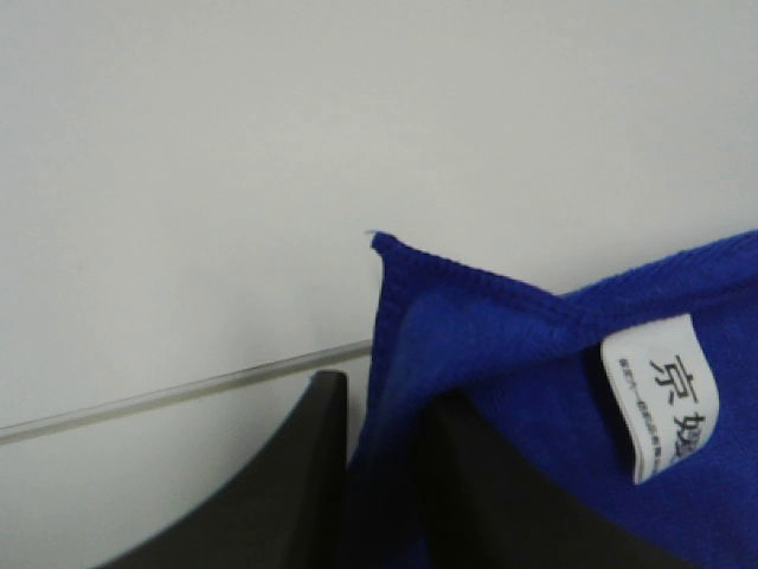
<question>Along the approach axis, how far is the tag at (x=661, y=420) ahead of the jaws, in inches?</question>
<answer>0.3 in</answer>
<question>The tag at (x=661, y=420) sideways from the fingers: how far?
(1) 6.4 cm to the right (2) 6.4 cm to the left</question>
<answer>(1) 6.4 cm to the right</answer>
